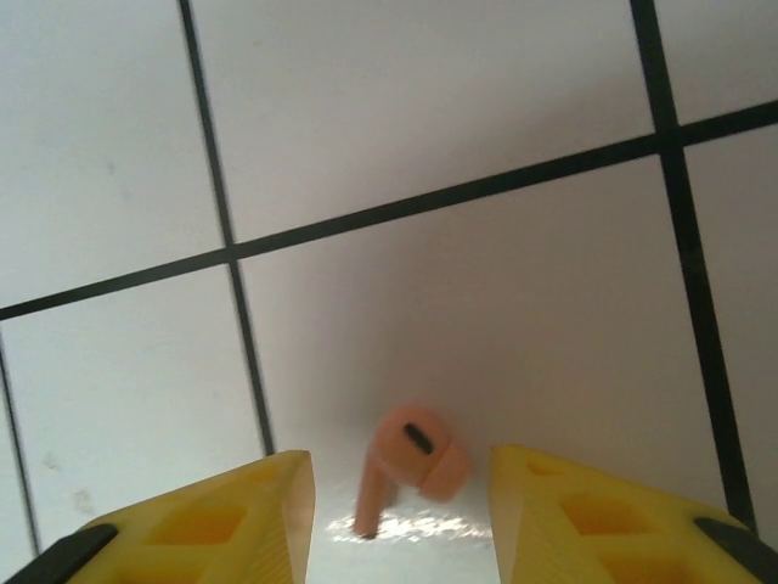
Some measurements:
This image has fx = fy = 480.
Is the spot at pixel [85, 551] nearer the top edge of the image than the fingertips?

No.

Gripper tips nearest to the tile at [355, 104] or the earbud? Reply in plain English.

It's the earbud.

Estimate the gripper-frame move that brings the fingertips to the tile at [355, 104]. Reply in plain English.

Move 10 mm left, 63 mm up and 48 mm forward.

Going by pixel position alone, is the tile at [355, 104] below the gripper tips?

No.

